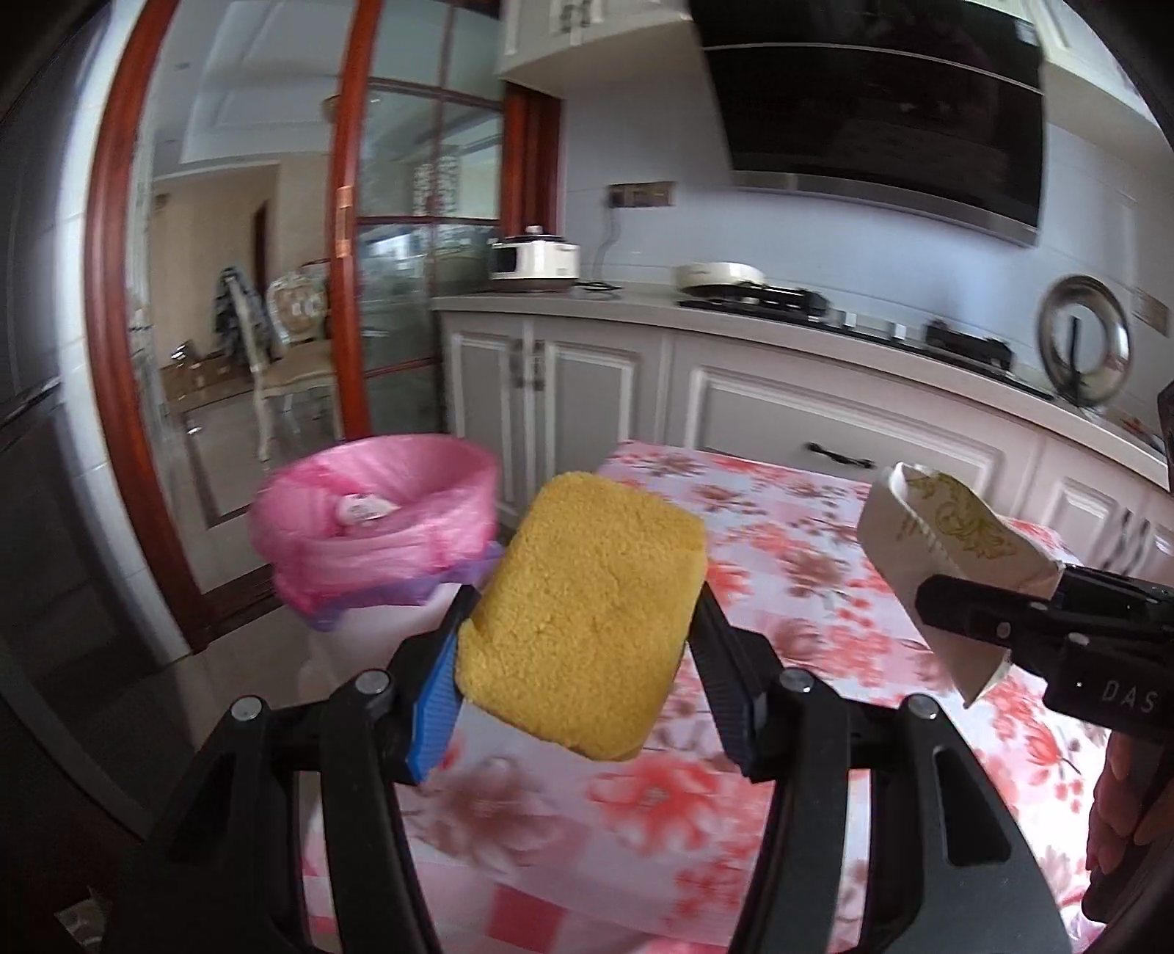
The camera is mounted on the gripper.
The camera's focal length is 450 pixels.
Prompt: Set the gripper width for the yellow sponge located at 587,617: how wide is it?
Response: It's about 4.6 cm across.

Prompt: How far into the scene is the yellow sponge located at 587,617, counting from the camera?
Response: The camera is 9.5 cm from the yellow sponge located at 587,617.

